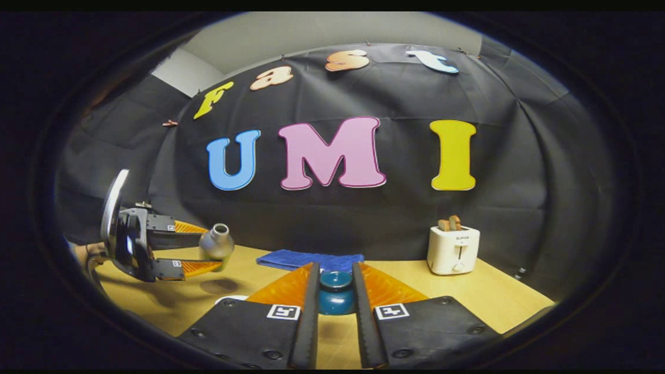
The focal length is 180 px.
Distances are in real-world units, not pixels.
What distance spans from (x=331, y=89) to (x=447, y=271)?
77.5 cm

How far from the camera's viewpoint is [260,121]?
651 mm

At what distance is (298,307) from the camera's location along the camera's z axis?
0.064 metres

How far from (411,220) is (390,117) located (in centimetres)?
38.1

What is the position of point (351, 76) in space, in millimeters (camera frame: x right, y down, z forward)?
(72, -502, 550)

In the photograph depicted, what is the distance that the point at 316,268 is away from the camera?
125 mm

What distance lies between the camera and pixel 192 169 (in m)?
0.762

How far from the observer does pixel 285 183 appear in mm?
627

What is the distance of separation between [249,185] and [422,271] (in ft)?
2.356

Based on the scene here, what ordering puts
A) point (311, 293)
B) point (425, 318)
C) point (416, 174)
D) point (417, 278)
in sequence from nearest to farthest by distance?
point (425, 318) → point (311, 293) → point (417, 278) → point (416, 174)

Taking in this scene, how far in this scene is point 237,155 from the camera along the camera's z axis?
0.680 metres

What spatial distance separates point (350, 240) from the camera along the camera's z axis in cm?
57.7

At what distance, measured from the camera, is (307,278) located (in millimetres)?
109

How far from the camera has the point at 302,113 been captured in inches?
23.75

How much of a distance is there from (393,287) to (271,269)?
517 mm

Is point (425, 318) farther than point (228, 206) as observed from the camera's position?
No

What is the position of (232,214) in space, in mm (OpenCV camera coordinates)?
(-460, 130, 704)

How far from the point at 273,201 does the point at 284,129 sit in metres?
0.311

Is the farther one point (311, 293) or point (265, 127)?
point (265, 127)

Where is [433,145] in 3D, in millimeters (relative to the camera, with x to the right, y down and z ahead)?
(309, -155, 466)

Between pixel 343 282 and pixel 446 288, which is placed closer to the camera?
pixel 343 282

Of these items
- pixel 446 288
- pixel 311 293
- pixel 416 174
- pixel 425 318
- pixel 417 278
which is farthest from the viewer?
pixel 416 174

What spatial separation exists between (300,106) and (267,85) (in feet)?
0.934
